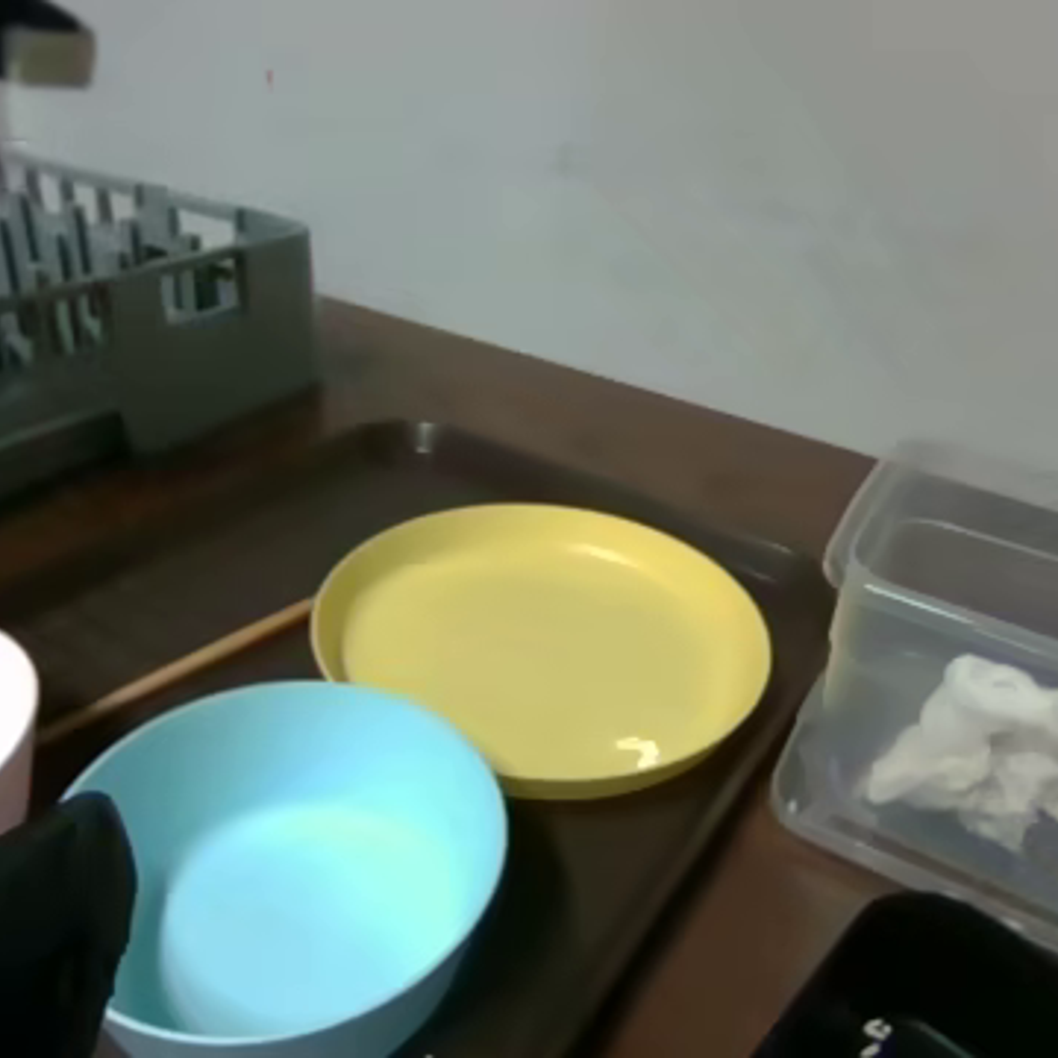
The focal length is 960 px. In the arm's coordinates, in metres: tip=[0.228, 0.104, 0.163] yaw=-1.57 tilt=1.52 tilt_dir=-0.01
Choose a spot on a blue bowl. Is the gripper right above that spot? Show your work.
Blue bowl: at (286, 853)
Going straight down, the gripper lands: below the picture
Gap right in the picture ≈ -0.082 m
Gap up in the picture ≈ 0.146 m
Picture right, in the arm's axes = (cos(yaw), sin(yaw)) = (cos(-1.57), sin(-1.57)) = (0.001, -1.000)
Picture up, in the arm's axes = (-sin(yaw), cos(yaw)) = (1.000, 0.001)
Move = gap right × picture right + gap up × picture up = -0.082 × (0.001, -1.000) + 0.146 × (1.000, 0.001) = (0.146, 0.082) m
Target = tip + move = (0.228, 0.104) + (0.146, 0.082) = (0.374, 0.186) m
Length of the move = √(0.146² + 0.082²) = 0.167 m
Lined up (within 0.02 m)? 0.167 ≥ 0.02, so no
